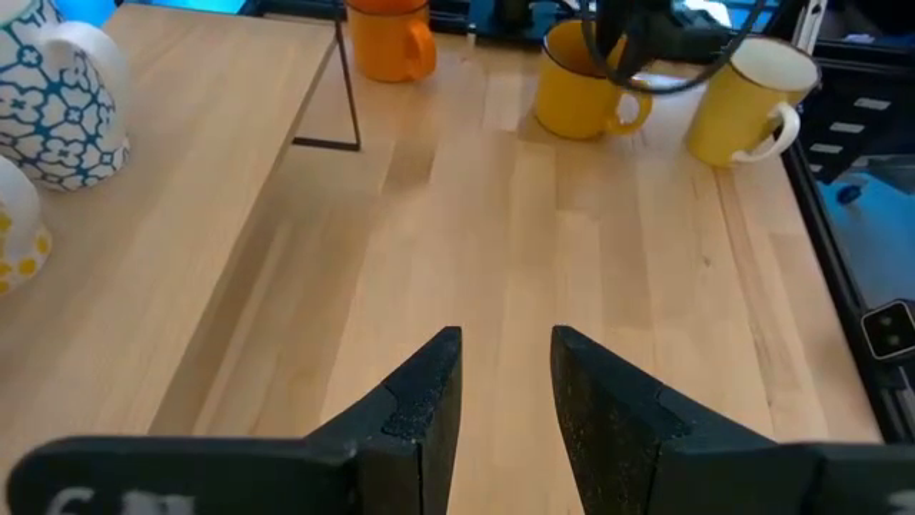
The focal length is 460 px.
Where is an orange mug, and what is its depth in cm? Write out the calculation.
Pixel: (392, 36)
Endpoints: (353, 42), (433, 42)
Size in pixels = 433 - 353 = 80 px
Actual size ~ 9.9 cm
Distance from the camera = focal length * actual size / size in pixels = 460 * 9.9 / 80 = 56.9 cm
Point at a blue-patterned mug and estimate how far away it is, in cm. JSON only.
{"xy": [65, 143], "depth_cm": 26.7}
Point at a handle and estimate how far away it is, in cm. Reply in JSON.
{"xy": [782, 109], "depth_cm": 45.7}
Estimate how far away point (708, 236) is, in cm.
49.1
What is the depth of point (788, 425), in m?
0.39
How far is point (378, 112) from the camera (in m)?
0.57
